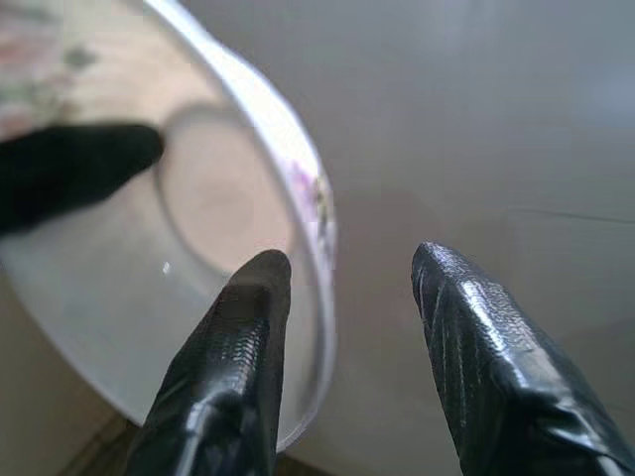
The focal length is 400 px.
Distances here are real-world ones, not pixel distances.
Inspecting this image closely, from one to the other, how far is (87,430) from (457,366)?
112.7 cm

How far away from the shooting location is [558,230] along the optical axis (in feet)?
1.169

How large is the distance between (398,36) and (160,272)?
0.862 feet

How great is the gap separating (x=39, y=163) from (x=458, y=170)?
32.2 centimetres

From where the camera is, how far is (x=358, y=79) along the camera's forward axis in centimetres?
36.1

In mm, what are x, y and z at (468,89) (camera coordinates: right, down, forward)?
(123, -117, 326)

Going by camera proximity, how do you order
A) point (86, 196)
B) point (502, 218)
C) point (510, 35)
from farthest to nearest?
point (502, 218) → point (510, 35) → point (86, 196)

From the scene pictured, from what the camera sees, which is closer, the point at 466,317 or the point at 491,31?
the point at 466,317

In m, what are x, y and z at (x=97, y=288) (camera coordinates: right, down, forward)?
(-0.109, 0.027, 0.197)

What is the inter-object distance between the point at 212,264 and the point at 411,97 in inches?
9.30

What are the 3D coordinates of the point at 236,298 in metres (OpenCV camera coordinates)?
(-0.015, 0.012, 0.075)

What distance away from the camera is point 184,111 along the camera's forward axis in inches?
6.53

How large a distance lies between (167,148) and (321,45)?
0.232m

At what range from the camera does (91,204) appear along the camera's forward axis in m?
0.169

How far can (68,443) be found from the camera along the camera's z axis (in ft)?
2.977

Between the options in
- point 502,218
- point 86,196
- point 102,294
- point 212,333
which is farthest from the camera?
point 502,218

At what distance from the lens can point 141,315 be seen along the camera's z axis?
0.207 meters

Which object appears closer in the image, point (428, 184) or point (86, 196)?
point (86, 196)

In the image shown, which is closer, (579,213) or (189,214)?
(189,214)

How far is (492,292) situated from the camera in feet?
0.236

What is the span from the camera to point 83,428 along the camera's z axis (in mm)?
930

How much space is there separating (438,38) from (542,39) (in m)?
0.074

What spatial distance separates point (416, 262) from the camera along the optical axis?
0.330 ft
